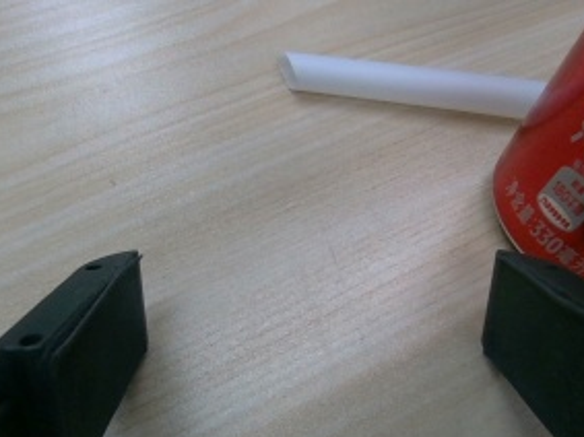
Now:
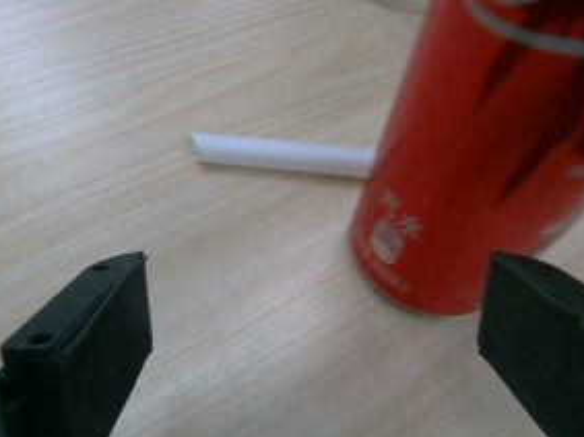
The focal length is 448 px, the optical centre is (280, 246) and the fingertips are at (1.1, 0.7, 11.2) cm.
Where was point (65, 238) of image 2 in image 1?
[128, 176]
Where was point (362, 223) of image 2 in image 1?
[519, 174]
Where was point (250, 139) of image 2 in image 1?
[362, 62]
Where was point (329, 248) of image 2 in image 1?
[460, 207]
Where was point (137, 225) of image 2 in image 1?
[215, 165]
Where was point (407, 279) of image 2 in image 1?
out of view
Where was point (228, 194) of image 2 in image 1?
[328, 132]
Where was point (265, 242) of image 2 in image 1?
[376, 194]
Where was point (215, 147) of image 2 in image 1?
[317, 71]
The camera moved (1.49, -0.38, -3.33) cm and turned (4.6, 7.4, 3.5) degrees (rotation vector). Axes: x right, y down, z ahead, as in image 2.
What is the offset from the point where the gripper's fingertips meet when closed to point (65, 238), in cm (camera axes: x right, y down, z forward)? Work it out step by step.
Match in image 1: (128, 176)
Lens distortion: small
Corrected for the turn = (128, 176) rotated by (-4.6, -7.4, -3.5) degrees = (59, 221)
Disparity in y = 221 - 238 = -17 px
Pixels from centre = 221 - 246 = -25 px
Depth = (focal length × move down - pixels from centre × move ahead) / disparity = (448 × (-0.38) - (-25) × (-3.33)) / (-17) = (-170.24 - 83.25) / (-17) = -253.49 / (-17) = 14.9 cm
Right of the camera = (x - centre x) × depth / focal length = (65 - 280) × 14.9 / 448 = -7.2 cm
Down from the camera = (y - centre y) × depth / focal length = (238 - 246) × 14.9 / 448 = -0.3 cm
Offset = (right, down, depth) - fingertips = (-7.2, -0.3, 14.9) - (1.1, 0.7, 11.2) = (-8.3, -1.0, 3.7) cm
If I closed now, would that point be between the fingertips? no
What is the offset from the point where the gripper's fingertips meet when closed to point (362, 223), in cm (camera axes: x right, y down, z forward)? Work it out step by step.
Match in image 1: (519, 174)
Lens distortion: small
Corrected for the turn = (519, 174) rotated by (-4.6, -7.4, -3.5) degrees = (444, 202)
Disparity in x = 444 - 362 = 82 px
Pixels from centre = 444 - 280 = 164 px
Depth = (focal length × move right - pixels from centre × move ahead) / disparity = (448 × 1.49 - 164 × (-3.33)) / 82 = (667.52 - (-546.12)) / 82 = 1213.64 / 82 = 14.8 cm
Right of the camera = (x - centre x) × depth / focal length = (362 - 280) × 14.8 / 448 = 2.7 cm
Down from the camera = (y - centre y) × depth / focal length = (223 - 246) × 14.8 / 448 = -0.8 cm
Offset = (right, down, depth) - fingertips = (2.7, -0.8, 14.8) - (1.1, 0.7, 11.2) = (1.6, -1.5, 3.6) cm
If I closed now, would that point be between the fingertips? no
